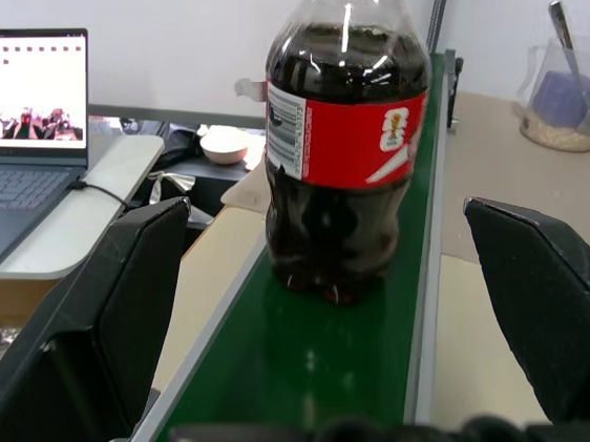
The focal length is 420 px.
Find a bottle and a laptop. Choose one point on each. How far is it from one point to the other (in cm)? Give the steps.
Bottle: at (350, 66), depth ≈ 14.5 cm
Laptop: at (23, 77), depth ≈ 67.6 cm
Gap across the image ≈ 48.8 cm
Depth gap = 67.6 - 14.5 = 53.1 cm
Distance = √(gap across the image² + depth gap²) = √(48.8² + 53.1²) = 72.1 cm
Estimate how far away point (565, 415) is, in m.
0.068
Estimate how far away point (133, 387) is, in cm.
7.0
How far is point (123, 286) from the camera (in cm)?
6.6
